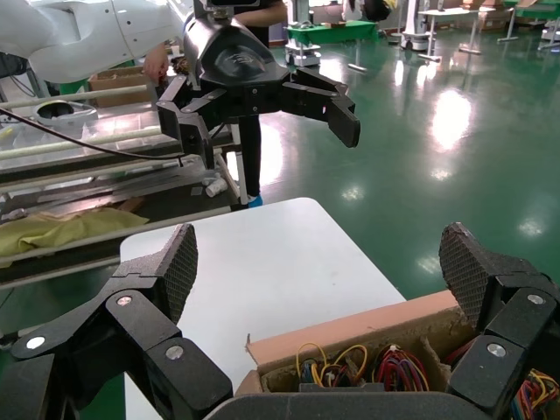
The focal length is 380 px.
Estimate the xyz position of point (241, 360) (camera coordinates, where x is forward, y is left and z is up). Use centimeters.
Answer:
(65.9, 6.7, -26.0)

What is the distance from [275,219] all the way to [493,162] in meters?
2.519

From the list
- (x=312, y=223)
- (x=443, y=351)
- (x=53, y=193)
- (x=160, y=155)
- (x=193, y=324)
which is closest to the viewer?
(x=443, y=351)

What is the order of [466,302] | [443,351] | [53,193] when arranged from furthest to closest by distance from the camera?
[53,193]
[443,351]
[466,302]

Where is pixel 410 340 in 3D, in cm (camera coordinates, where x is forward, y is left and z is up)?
(42.4, -14.8, -14.8)

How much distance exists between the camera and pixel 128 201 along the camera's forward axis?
185.9 cm

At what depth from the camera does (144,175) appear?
6.811 ft

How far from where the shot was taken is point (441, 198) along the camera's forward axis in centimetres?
250.2

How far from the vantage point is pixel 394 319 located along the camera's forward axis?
0.425 m

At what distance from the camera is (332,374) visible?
37.7 cm

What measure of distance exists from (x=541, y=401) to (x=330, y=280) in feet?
1.591

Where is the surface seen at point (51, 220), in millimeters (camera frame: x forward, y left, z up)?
(1504, 889, -39)

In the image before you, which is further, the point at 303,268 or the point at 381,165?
the point at 381,165

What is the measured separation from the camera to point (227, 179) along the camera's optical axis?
6.262 feet

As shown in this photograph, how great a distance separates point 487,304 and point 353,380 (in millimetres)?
305

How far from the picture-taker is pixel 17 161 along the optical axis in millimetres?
1366

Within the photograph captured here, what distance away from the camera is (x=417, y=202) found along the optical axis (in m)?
2.479

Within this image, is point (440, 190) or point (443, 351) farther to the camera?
point (440, 190)

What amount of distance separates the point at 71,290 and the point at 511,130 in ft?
11.781

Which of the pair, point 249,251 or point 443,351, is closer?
point 443,351

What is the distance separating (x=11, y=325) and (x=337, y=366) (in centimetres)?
191.1

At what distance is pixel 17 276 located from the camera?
57.59 inches

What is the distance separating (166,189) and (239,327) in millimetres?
1360
